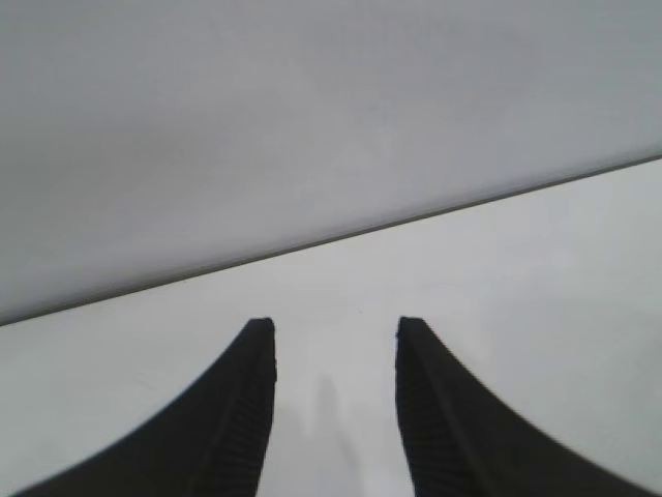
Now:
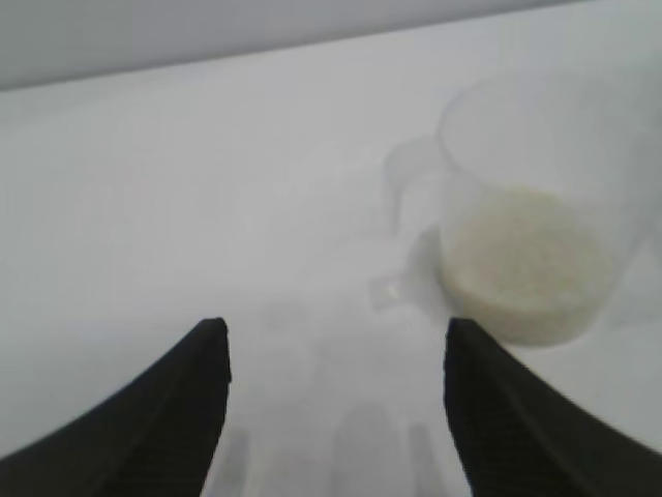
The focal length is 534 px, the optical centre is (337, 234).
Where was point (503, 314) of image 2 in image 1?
out of view
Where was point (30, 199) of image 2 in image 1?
out of view
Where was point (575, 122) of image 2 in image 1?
out of view
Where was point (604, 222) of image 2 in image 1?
out of view
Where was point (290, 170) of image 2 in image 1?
out of view
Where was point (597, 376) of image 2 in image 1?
out of view
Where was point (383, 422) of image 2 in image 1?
out of view
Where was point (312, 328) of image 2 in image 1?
out of view
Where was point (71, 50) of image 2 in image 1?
out of view
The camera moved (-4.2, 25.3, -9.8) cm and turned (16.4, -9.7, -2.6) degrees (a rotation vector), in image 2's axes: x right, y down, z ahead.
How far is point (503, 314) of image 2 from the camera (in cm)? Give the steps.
In image 1: out of view, so can't triangulate
Estimated depth ≈ 20.2 cm
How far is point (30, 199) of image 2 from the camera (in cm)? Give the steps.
In image 1: out of view, so can't triangulate
Estimated depth ≈ 29.4 cm
